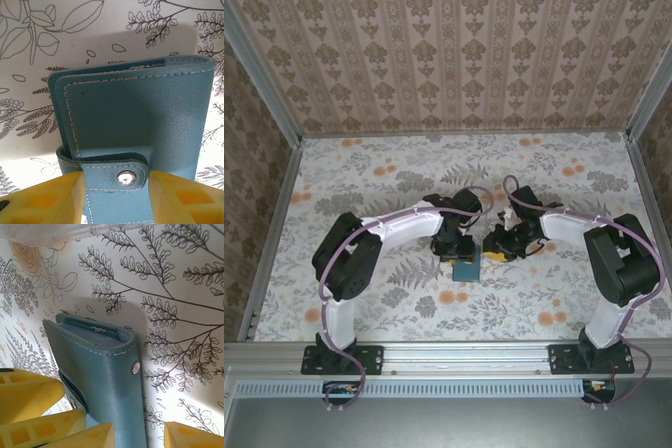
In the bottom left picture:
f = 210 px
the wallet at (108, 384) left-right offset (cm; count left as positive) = +1.5
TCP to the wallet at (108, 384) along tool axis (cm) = 1.6
